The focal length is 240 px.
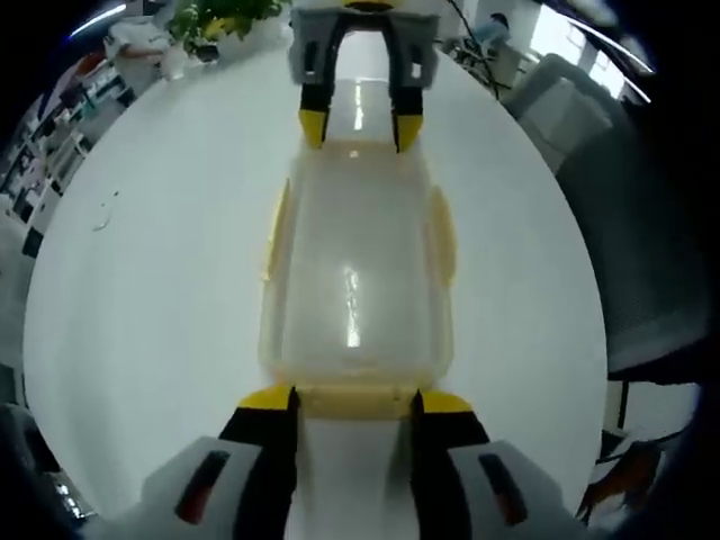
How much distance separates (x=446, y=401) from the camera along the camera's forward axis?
0.298 feet

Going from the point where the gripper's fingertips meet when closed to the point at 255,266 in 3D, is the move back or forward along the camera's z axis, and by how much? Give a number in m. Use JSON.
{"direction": "forward", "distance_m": 0.024}

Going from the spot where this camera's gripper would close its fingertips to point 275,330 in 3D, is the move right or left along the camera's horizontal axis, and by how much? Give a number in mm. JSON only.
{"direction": "left", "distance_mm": 46}

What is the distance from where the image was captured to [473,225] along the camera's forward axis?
6.42 inches

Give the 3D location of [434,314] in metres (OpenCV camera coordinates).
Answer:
(0.047, 0.022, 0.138)

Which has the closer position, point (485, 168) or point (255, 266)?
point (255, 266)

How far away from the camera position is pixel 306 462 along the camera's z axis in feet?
0.34

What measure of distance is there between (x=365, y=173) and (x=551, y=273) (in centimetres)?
17.9

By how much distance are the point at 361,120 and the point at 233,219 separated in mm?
162

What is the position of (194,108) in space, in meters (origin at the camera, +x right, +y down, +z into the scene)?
(-0.281, -0.293, 0.255)

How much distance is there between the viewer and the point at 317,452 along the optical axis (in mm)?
108

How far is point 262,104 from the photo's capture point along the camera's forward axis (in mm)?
233

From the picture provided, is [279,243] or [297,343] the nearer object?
[297,343]

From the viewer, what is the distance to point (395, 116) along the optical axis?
143 millimetres

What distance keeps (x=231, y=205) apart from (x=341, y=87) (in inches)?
9.08

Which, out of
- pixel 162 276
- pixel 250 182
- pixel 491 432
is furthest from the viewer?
pixel 250 182

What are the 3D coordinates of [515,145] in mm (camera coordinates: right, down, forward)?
(200, -168, 215)

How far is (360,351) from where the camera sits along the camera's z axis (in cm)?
12.7

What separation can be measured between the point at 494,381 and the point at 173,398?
0.22 m

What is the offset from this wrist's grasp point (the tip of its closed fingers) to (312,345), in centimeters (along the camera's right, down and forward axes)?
(-2.3, -1.2, 0.5)

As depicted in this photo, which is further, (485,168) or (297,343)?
(485,168)

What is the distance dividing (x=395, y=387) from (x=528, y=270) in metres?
0.14

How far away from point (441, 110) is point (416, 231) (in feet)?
0.66

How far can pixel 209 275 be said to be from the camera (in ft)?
0.48

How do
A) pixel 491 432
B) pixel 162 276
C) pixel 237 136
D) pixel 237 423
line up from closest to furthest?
pixel 237 423 < pixel 491 432 < pixel 162 276 < pixel 237 136

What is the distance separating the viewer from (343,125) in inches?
8.07

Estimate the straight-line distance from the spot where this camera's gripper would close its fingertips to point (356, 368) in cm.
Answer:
0.6
